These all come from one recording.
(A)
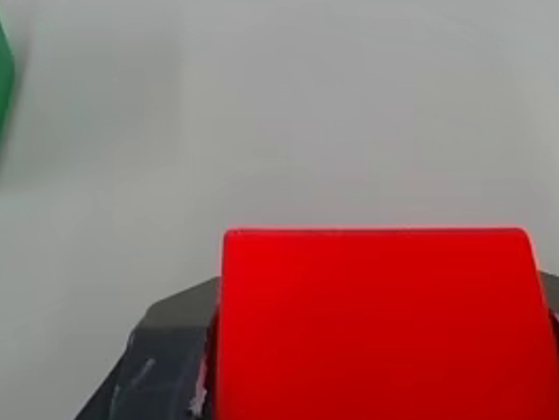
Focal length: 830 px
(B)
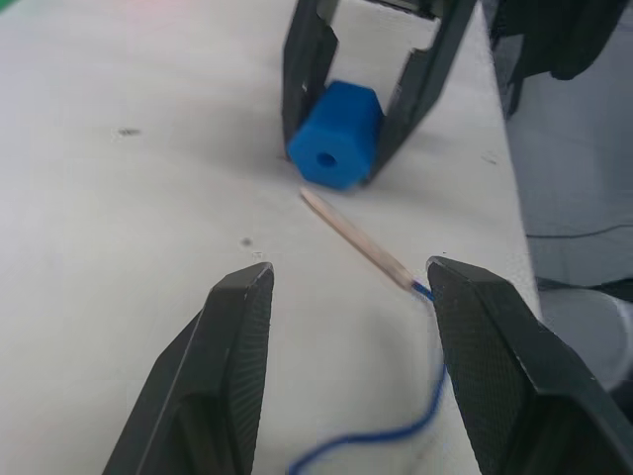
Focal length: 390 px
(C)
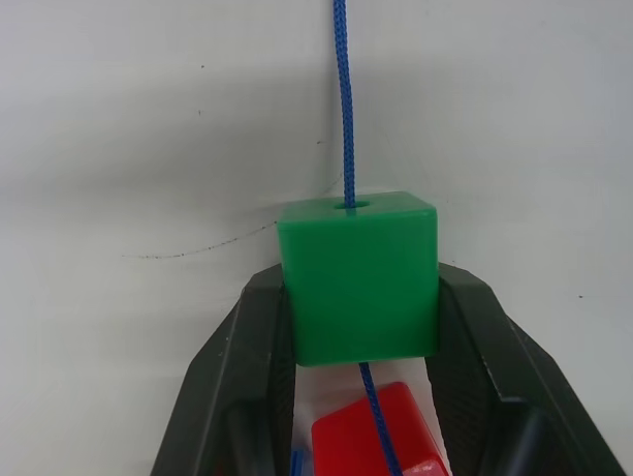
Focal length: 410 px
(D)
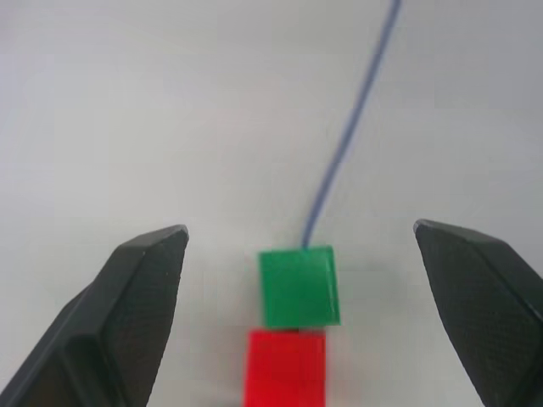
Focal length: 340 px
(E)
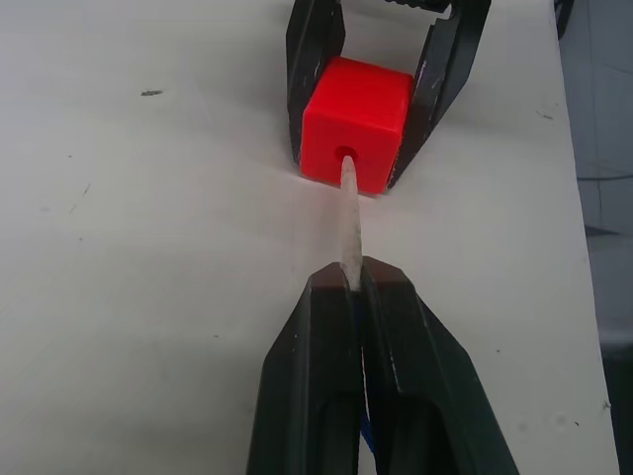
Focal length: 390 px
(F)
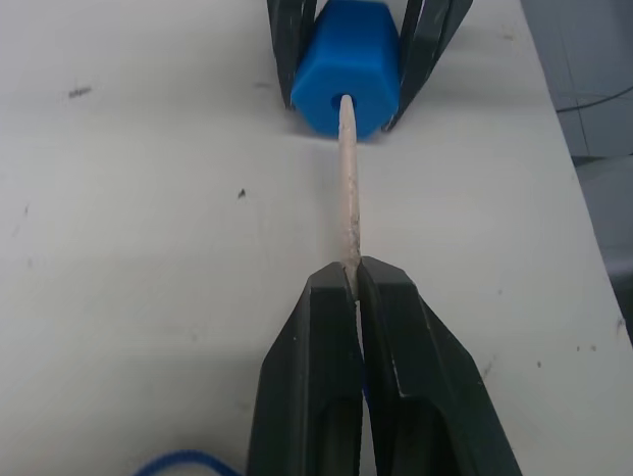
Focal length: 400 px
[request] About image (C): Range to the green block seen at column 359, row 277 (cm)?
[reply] 7.6
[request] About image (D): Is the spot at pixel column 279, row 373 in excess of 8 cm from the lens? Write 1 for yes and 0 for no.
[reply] 1
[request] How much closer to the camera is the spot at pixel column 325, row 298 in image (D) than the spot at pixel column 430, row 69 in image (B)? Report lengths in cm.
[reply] 2.0
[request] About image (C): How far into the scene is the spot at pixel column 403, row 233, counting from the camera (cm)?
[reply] 7.4
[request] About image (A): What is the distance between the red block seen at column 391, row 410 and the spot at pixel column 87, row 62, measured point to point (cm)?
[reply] 10.2
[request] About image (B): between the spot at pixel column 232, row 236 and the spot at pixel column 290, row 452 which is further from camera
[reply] spot at pixel column 232, row 236
